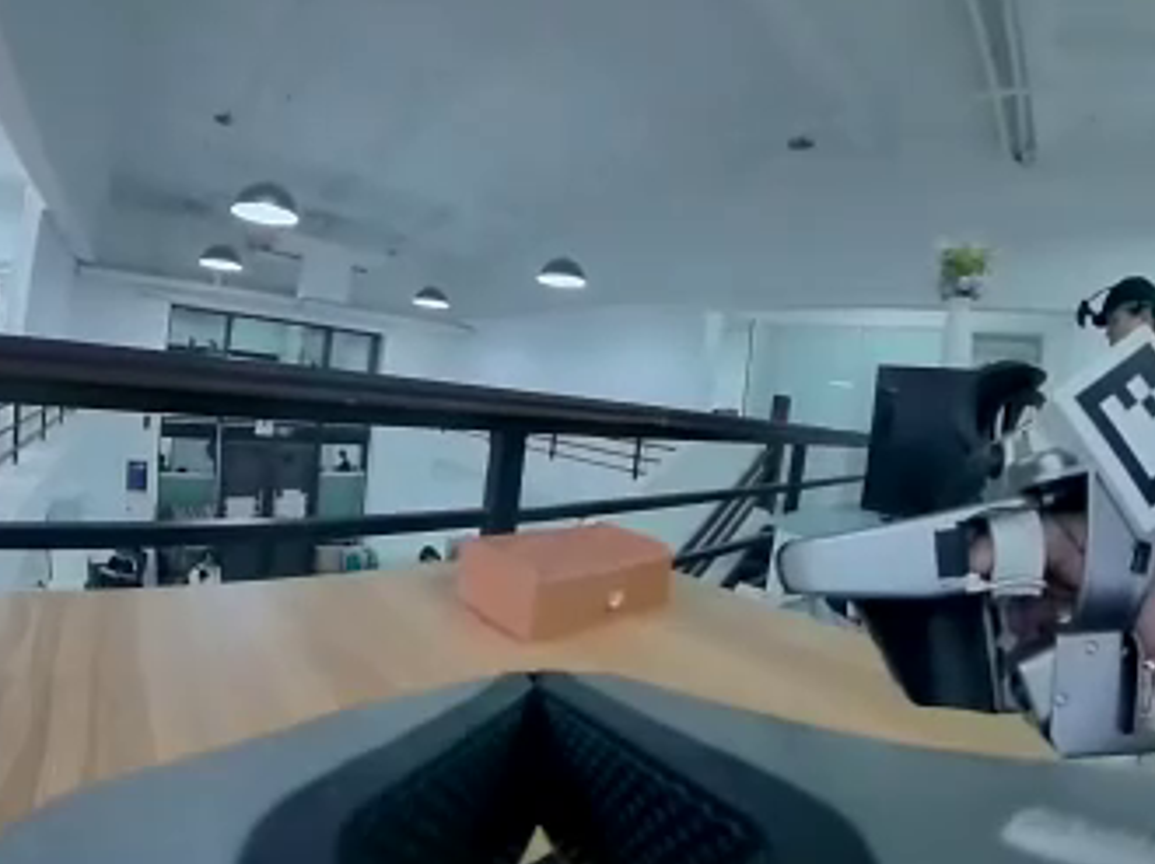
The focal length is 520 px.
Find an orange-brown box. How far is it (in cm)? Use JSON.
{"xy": [561, 582], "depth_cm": 55.0}
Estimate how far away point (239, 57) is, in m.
3.357
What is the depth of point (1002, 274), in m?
3.571
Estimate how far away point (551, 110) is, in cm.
408.0
